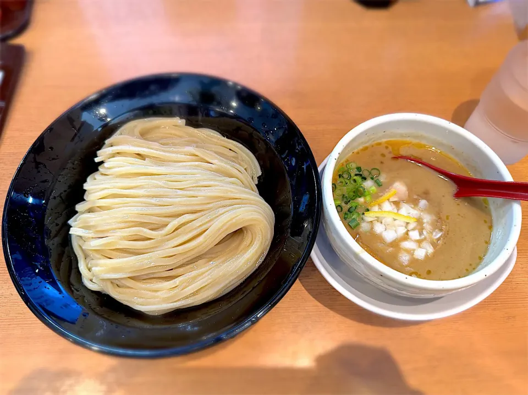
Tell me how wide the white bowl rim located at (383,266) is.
around 148 millimeters
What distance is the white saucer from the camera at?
around 352 millimeters
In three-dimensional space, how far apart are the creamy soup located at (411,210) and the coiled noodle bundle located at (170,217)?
around 196 millimeters
